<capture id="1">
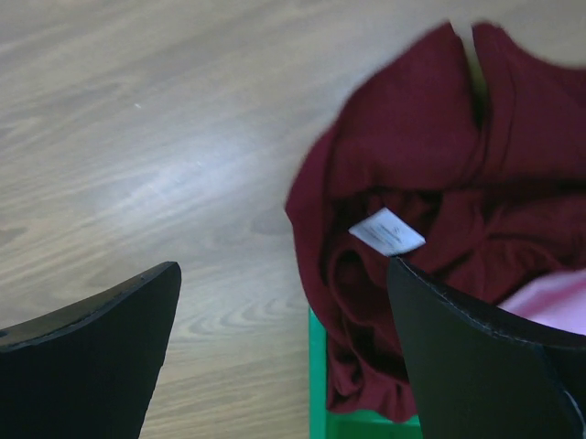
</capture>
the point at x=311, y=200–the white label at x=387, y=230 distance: 4.7 cm.
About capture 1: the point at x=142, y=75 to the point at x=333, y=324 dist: 22.9 cm.
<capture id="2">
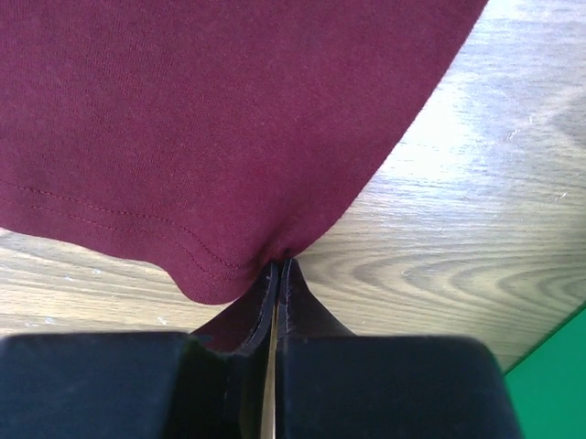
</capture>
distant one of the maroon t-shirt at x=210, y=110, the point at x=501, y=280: The point at x=501, y=280.
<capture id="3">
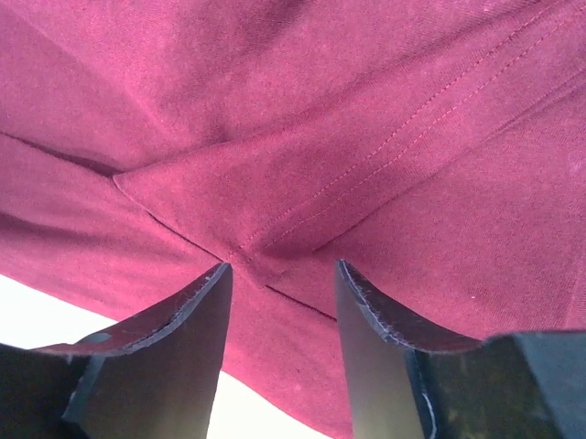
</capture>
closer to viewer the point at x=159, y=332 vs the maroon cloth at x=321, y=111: The point at x=159, y=332.
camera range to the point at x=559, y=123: 12.5 cm.
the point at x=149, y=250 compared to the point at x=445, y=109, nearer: The point at x=445, y=109.
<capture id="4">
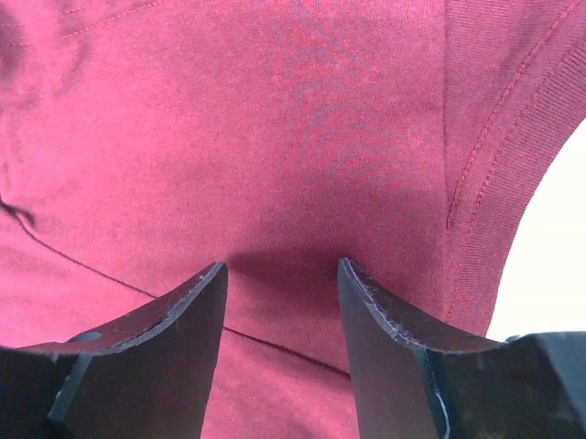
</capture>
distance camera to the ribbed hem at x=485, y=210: 12.5 cm.
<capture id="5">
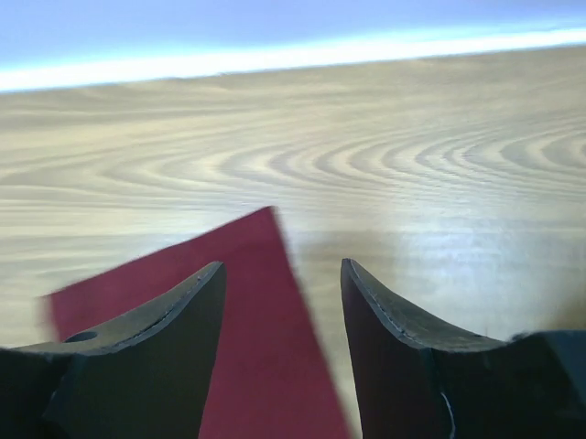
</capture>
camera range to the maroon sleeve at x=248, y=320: 22.8 cm.
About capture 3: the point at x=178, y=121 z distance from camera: 16.4 cm.
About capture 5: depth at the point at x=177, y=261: 23.9 cm.
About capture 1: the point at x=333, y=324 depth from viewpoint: 21.8 cm.
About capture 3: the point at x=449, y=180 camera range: 14.4 cm.
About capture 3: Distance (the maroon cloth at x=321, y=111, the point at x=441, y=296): 9.8 cm.
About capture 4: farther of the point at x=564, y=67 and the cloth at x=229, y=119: The cloth at x=229, y=119.
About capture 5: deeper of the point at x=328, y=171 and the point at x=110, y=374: The point at x=328, y=171.
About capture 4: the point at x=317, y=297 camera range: 15.6 cm.
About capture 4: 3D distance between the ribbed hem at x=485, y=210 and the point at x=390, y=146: 4.0 cm.
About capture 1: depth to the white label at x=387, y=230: 20.8 cm.
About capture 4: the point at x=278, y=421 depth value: 18.1 cm.
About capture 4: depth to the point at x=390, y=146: 12.9 cm.
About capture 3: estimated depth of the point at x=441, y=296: 16.4 cm.
